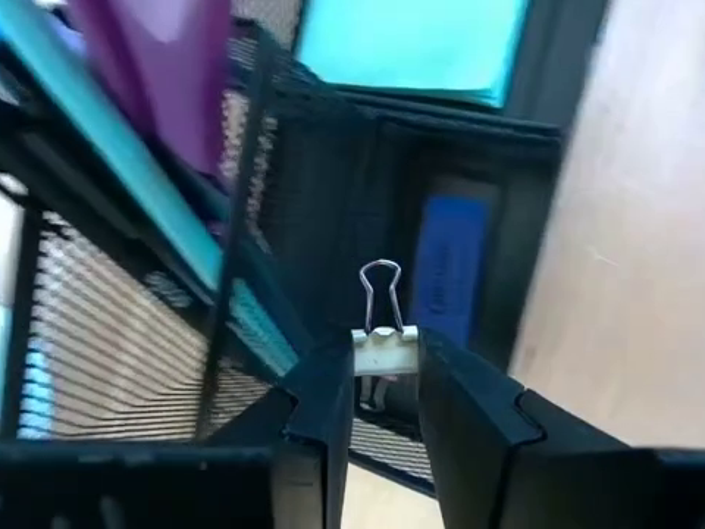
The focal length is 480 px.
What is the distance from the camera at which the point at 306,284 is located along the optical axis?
16.5 centimetres

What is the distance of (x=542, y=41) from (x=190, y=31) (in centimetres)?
11.7

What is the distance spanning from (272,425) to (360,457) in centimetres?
10.4

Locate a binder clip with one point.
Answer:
(379,326)

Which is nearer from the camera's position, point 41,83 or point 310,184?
point 41,83

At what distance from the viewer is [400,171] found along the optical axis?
17.0 centimetres

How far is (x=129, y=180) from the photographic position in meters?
0.10

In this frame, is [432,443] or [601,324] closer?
[432,443]

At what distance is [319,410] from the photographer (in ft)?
0.22

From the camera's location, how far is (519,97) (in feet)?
0.50

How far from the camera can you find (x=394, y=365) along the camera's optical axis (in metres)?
0.10

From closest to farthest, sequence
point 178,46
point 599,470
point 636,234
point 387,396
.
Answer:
1. point 599,470
2. point 178,46
3. point 636,234
4. point 387,396

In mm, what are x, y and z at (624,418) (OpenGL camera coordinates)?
(88, -50, -155)

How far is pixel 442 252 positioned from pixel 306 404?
11.0 cm

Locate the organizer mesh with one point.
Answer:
(146, 338)

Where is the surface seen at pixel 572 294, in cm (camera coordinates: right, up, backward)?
(7.3, -1.0, -15.9)

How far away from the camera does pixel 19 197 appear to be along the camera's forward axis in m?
0.10

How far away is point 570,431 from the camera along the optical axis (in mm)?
63
